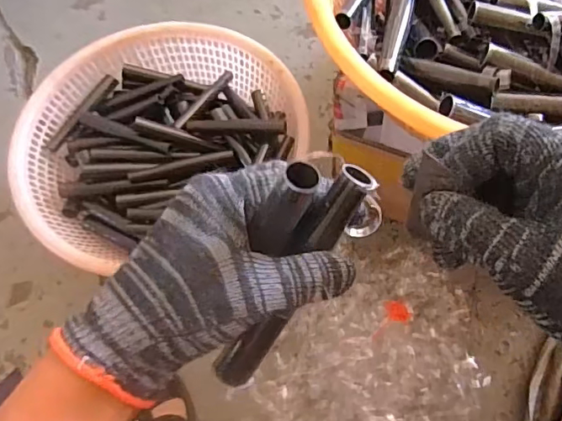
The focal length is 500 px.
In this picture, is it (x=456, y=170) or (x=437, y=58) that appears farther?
(x=437, y=58)

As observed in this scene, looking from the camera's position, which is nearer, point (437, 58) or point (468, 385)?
point (437, 58)

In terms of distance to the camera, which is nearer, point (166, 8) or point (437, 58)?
point (437, 58)

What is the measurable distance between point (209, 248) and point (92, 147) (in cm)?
61.8

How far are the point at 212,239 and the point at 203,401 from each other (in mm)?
551

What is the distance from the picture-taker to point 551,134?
19.8cm

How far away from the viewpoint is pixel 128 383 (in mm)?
231

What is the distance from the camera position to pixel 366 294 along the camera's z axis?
710 mm

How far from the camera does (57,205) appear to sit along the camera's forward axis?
0.774 m

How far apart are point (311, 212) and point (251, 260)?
0.123ft

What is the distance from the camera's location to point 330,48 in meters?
0.415

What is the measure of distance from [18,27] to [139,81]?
1.039 feet

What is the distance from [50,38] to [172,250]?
0.894 metres

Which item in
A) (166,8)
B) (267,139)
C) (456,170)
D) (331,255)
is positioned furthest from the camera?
(166,8)

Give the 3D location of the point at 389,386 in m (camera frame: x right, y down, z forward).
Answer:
(0.144, 0.230, 0.646)

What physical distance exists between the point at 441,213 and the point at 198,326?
119mm

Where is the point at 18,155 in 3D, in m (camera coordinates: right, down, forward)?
(-0.352, -0.078, 0.760)

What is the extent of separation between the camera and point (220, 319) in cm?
22.9

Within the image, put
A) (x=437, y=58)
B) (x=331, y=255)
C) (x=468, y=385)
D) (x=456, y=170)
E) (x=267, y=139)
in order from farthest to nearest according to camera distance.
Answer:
(x=267, y=139), (x=468, y=385), (x=437, y=58), (x=331, y=255), (x=456, y=170)

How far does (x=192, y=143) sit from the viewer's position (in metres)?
0.781

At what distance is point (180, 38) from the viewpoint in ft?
2.733

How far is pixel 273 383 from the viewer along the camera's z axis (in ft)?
2.226

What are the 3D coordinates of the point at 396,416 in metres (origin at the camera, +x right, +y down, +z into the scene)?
(0.153, 0.268, 0.640)
